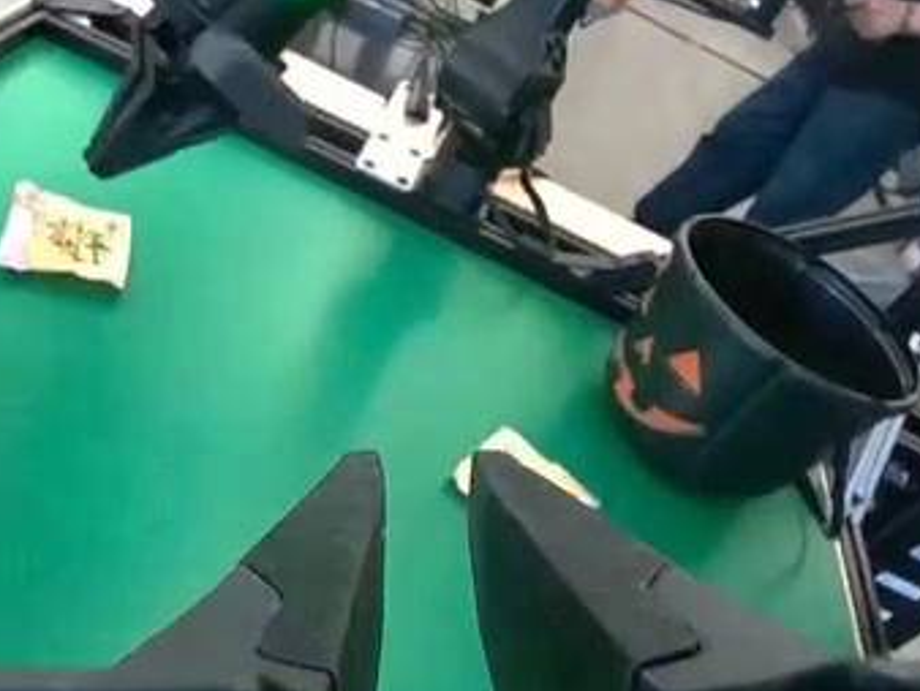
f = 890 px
the black bucket_width: 14.6 centimeters
distance from camera to the black bucket: 51.2 centimeters
